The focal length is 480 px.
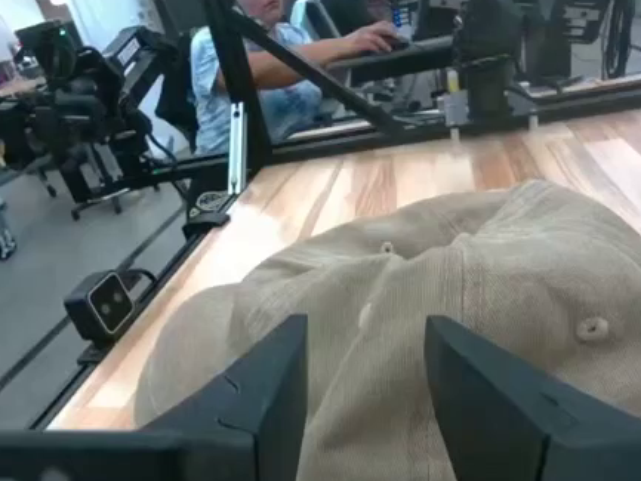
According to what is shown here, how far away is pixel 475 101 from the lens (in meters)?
0.681

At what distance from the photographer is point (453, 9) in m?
0.542

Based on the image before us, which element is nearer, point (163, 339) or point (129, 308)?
point (163, 339)

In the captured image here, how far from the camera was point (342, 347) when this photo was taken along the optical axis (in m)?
0.169

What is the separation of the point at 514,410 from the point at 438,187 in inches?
20.38

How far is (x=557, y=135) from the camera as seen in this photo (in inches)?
24.72

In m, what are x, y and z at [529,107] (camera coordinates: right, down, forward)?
(0.296, -0.189, 0.681)

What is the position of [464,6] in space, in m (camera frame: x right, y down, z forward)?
(0.157, -0.255, 0.526)

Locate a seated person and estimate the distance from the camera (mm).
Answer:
[261, 68], 758 mm

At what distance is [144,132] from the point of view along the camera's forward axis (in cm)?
84.7

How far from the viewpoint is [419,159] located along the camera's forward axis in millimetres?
667

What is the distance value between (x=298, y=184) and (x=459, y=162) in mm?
221

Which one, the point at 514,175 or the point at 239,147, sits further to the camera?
the point at 239,147

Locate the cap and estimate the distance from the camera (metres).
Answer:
(483,305), 0.144 metres

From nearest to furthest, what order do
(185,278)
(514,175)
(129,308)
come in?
(129,308) → (185,278) → (514,175)

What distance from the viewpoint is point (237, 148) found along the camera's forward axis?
731 millimetres

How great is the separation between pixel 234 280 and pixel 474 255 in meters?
0.350

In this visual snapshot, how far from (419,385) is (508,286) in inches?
1.63

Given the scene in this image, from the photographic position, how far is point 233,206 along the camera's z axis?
66.4 cm
